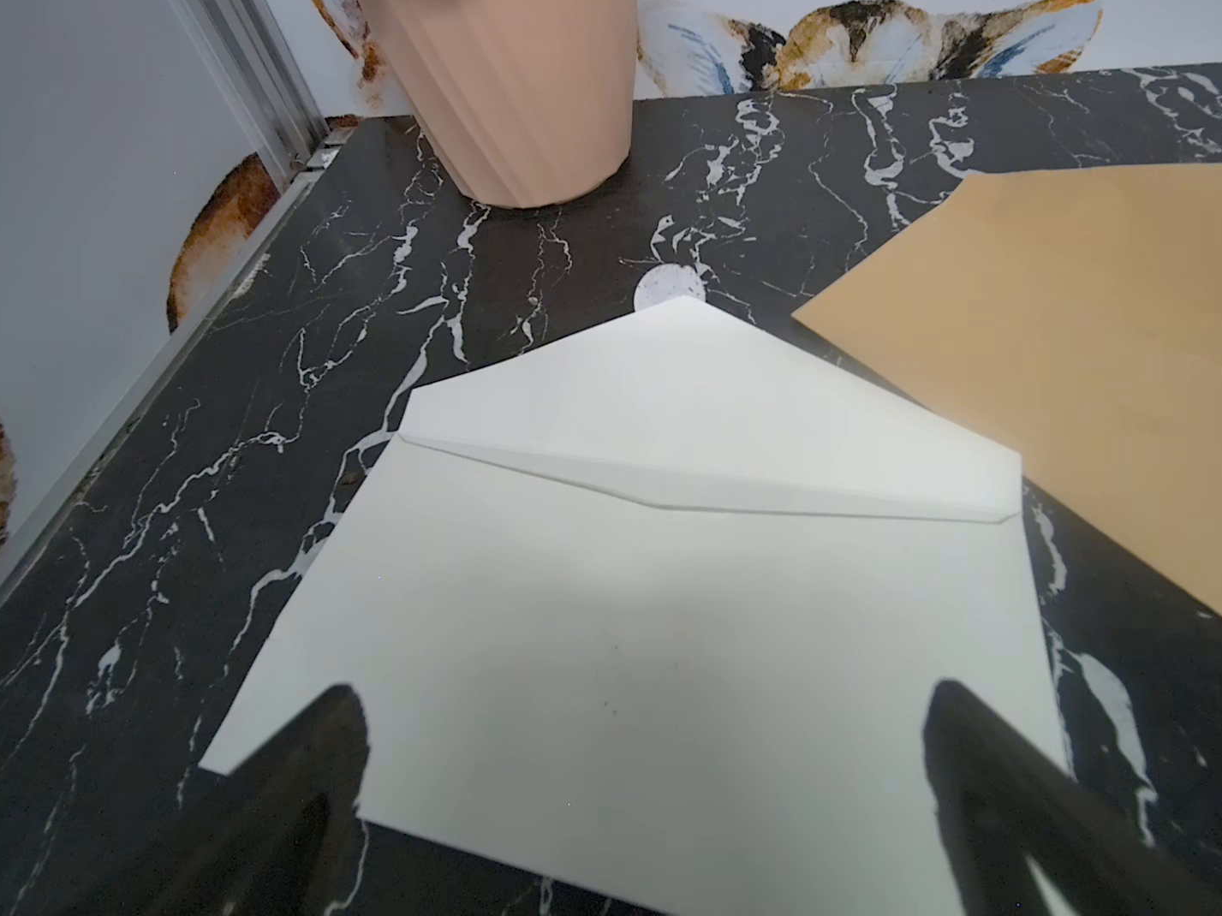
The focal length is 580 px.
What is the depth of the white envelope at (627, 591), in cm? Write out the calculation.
Physical size: about 22.0 cm
Edge pixels: (352, 503), (1060, 730)
Size in the image = sqrt((1060 - 352)^2 + (730 - 503)^2) = 744 px
Distance = focal length * physical size / size in the image = 580 * 22.0 / 744 = 17.2 cm
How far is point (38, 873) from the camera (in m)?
0.145
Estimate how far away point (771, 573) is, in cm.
17.2
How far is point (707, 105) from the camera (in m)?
0.361
